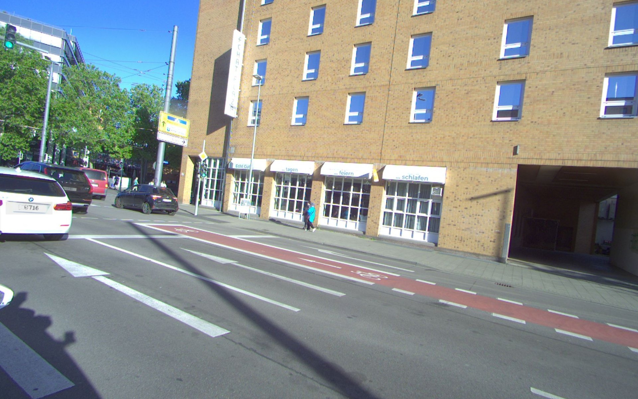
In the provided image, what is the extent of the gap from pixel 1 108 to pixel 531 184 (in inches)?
2530

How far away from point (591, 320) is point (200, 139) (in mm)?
25367

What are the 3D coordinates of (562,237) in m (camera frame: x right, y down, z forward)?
(19.91, 2.33, 26.95)

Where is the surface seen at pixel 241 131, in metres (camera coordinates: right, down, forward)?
(-5.64, -5.26, 23.45)

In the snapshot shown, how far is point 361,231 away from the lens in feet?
60.6

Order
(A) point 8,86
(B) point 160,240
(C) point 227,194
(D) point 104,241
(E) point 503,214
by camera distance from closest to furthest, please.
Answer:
(D) point 104,241
(B) point 160,240
(E) point 503,214
(C) point 227,194
(A) point 8,86

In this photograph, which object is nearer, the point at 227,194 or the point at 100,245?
the point at 100,245

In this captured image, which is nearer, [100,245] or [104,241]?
[100,245]

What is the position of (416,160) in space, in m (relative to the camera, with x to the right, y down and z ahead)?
(4.97, -2.38, 16.88)

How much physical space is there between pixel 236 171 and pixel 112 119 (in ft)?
162

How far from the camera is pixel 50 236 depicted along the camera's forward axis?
6.30 m

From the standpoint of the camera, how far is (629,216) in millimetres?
16640

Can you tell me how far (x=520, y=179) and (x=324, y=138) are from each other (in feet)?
39.1

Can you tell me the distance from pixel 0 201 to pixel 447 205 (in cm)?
1563

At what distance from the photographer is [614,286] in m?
12.0

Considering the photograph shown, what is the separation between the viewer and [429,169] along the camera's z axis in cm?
1645

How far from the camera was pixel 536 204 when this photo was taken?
91.9 ft

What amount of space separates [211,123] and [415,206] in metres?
16.8

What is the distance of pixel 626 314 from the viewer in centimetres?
832

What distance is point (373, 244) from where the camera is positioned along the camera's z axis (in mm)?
15777

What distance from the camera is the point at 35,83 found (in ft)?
157

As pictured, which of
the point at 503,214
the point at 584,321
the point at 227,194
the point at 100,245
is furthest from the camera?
the point at 227,194

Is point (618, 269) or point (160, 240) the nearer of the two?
point (160, 240)
